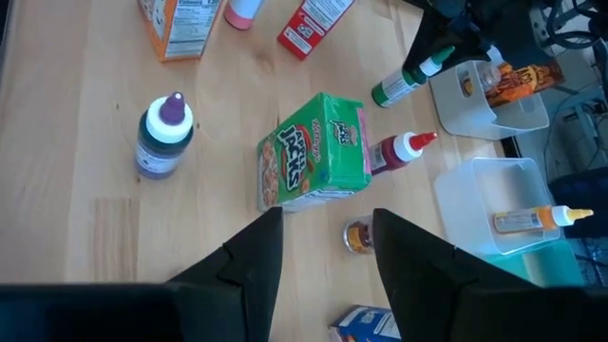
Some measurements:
[request] If someone wants to set a spoon beside the red bottle at (397, 150) on the side opposite the gripper, which side, left or right, in the camera's view should they use?
[reply] right
[request] If a pan meant to centre the orange box at (180, 19) went the right way but far too far, which edge of the view would the orange box at (180, 19) drift toward, left or right?
[reply] right
